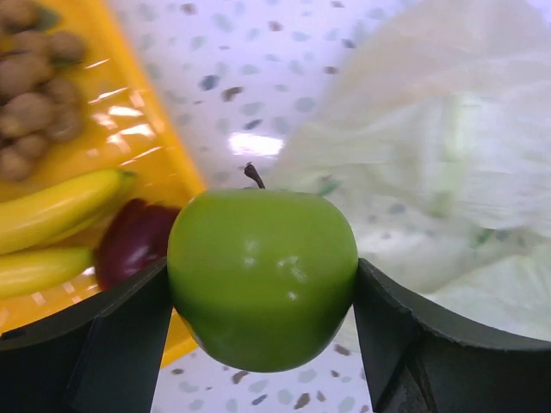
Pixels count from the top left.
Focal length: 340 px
i need the depth for the curved yellow banana seen at (52,211)
A rough figure will do.
The curved yellow banana seen at (52,211) sits about 228 millimeters away.
what is distance of the dark red apple seen at (133,249) to the camera
A rough figure will do.
The camera is 237 millimeters from the dark red apple seen at (133,249).
Quick check: how far is the curved yellow banana seen at (52,211) from the glossy round green apple seen at (263,275)? A rough figure will do.
I'd say 197 millimeters.
Estimate how far from the lens the glossy round green apple seen at (263,275) is. A rough figure will do.
104 millimeters.
